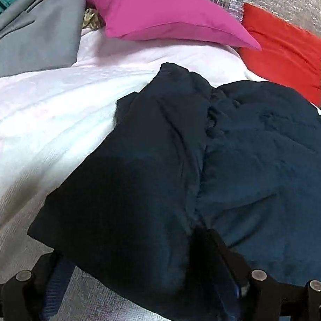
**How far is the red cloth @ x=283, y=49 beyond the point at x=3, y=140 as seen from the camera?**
about 0.450 m

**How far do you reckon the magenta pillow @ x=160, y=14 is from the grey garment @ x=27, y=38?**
about 0.290 m

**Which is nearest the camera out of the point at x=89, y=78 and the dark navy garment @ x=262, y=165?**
the dark navy garment @ x=262, y=165

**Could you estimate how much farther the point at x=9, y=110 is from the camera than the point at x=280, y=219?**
about 0.128 m

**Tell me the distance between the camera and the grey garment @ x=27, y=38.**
about 0.353 m

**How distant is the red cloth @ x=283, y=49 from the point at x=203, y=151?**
about 0.794 m

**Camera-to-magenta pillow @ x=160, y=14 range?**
about 0.355 m

